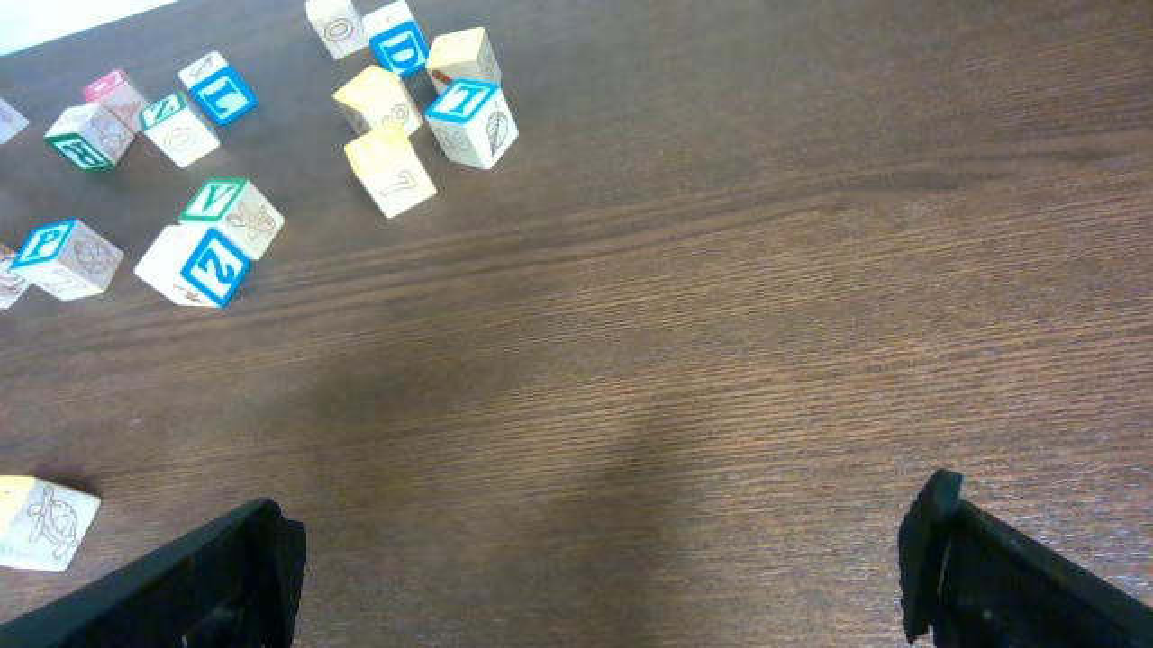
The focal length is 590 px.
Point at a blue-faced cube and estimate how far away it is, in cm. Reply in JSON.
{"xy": [209, 78], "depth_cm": 37.8}
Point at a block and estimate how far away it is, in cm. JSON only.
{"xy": [471, 117], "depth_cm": 28.2}
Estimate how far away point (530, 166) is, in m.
0.30
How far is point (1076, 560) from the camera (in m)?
0.16
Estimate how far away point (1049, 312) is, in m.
0.20
